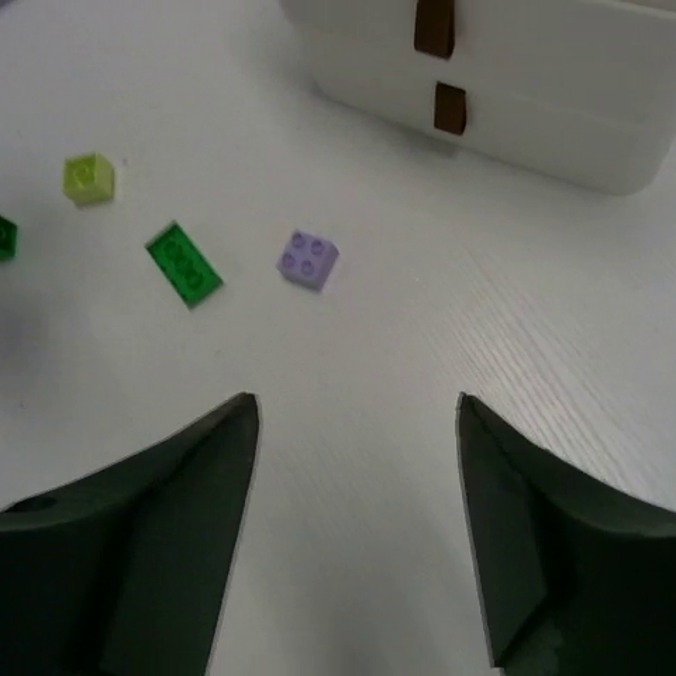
If grasping right here misses the chunkier dark green brick near column 185, row 266, should the retry be further to the right or left in the camera view?
left
Would the chunkier dark green brick near column 185, row 266 be left of centre in a horizontally flipped copy of this image?
no
Would it be wrong to deny that the small green brick near column 88, row 172 is to the right of the light purple brick near column 310, row 257, from the camera's perspective?
no
To correct an aim that landed on the small green brick near column 88, row 172 when the light purple brick near column 310, row 257 was the target, which way in the image should it move, left or right?
right
